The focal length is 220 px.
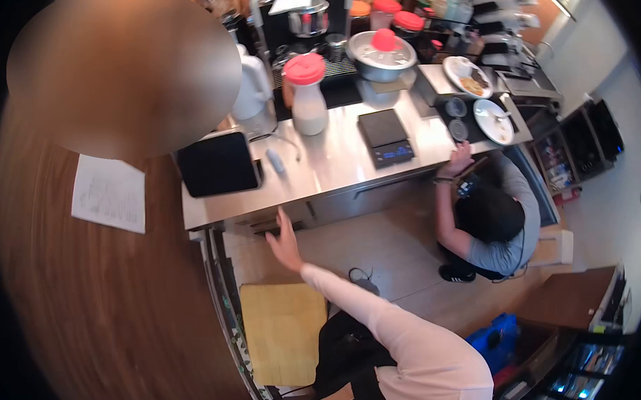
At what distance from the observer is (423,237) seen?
1.285m

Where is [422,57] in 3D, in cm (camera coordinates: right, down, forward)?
(42.4, -59.8, 70.1)

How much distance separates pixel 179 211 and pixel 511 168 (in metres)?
1.346

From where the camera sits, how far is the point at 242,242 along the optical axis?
1.310 m

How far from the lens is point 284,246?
513mm

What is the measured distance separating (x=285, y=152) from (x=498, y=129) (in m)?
0.869

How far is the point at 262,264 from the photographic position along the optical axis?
131.1cm

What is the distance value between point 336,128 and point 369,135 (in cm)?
48.8

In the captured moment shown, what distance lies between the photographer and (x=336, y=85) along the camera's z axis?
652 mm

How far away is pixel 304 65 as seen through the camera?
0.419m

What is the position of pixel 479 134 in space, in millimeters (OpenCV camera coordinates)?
(614, -254, 655)

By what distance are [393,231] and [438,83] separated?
935mm

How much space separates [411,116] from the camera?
26.83 inches

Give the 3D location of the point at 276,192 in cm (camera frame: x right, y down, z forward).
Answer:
(-14.1, -2.4, 68.4)

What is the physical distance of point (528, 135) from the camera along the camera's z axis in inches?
25.03

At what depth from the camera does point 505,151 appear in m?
0.764

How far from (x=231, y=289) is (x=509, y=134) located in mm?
1509

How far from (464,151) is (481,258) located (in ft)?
1.343
